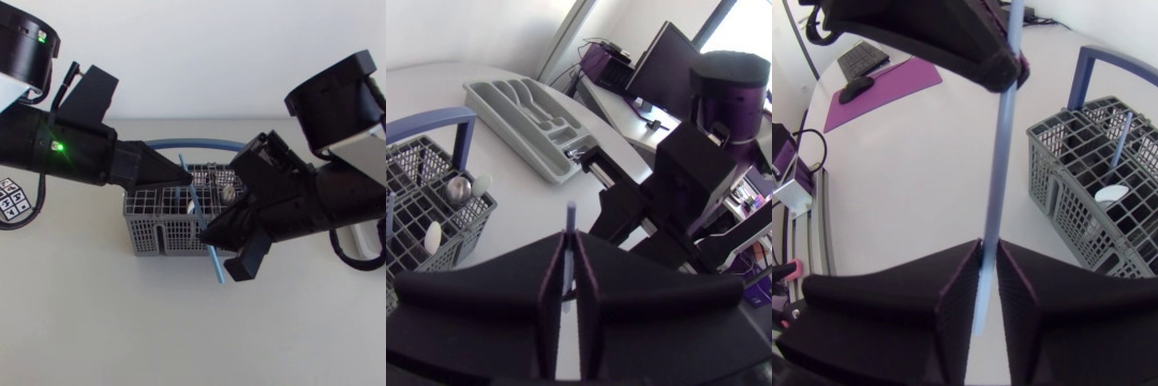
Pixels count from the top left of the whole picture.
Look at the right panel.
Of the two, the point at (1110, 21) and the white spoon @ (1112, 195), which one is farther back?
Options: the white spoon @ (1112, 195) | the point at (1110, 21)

the point at (1110, 21)

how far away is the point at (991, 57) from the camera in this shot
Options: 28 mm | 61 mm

61 mm

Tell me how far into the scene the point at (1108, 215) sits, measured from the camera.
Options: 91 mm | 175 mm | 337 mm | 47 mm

175 mm

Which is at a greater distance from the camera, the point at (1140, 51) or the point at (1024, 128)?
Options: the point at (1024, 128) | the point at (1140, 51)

the point at (1140, 51)

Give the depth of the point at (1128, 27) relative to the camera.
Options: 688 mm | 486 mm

486 mm

